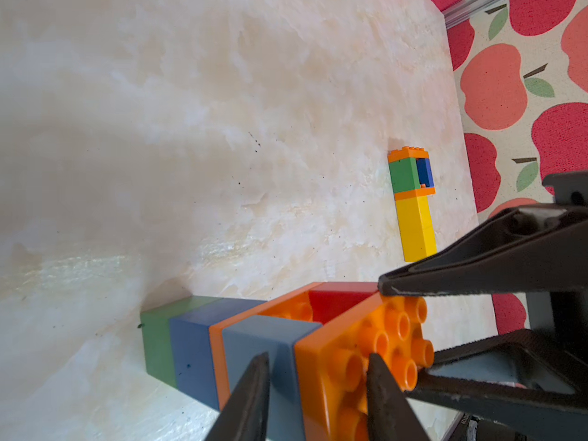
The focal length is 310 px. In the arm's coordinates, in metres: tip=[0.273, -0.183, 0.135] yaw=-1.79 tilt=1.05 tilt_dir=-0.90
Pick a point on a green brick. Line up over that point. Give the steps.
Green brick: pixel (154, 319)
Spot straight below the gripper: (317, 366)
Error right in the image ≈ -0.007 m
Error up in the image ≈ 0.007 m
Image right, in the arm's axes = (cos(yaw), sin(yaw)) = (cos(-1.79), sin(-1.79)) = (-0.217, -0.976)
Image up, in the arm's axes = (-sin(yaw), cos(yaw)) = (0.976, -0.217)
Move = error right * image right + error up * image up = -0.007 * (-0.217, -0.976) + 0.007 * (0.976, -0.217) = (0.008, 0.005) m
New position = tip + move = (0.273, -0.183) + (0.008, 0.005) = (0.281, -0.178) m
Distance to move = sqrt(0.008^2 + 0.005^2) = 0.009 m
Lined up already (within 0.02 m)? 0.009 < 0.02, so yes
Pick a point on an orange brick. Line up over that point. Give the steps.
Orange brick: pixel (379, 327)
Spot straight below the gripper: (317, 366)
Error right in the image ≈ 0.021 m
Error up in the image ≈ 0.010 m
Image right, in the arm's axes = (cos(yaw), sin(yaw)) = (cos(-1.79), sin(-1.79)) = (-0.217, -0.976)
Image up, in the arm's axes = (-sin(yaw), cos(yaw)) = (0.976, -0.217)
Move = error right * image right + error up * image up = 0.021 * (-0.217, -0.976) + 0.010 * (0.976, -0.217) = (0.005, -0.023) m
New position = tip + move = (0.273, -0.183) + (0.005, -0.023) = (0.278, -0.206) m
Distance to move = sqrt(0.005^2 + (-0.023)^2) = 0.024 m
Lined up already (within 0.02 m)? 0.024 >= 0.02, so no
